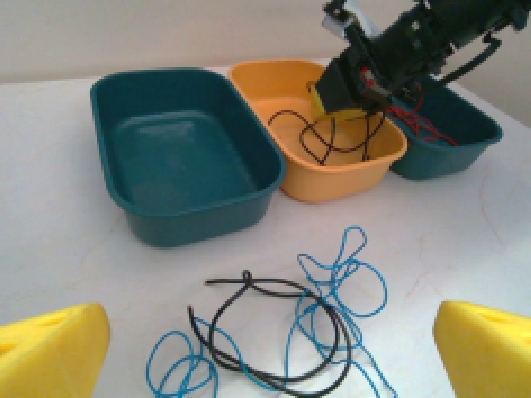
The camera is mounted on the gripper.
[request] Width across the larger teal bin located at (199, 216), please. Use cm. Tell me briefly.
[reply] roughly 16.3 centimetres
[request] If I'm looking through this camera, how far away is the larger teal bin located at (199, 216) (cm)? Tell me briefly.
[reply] 27.0 centimetres or so.
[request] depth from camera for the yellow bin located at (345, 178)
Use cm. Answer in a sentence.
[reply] I'd say 34.4 centimetres.
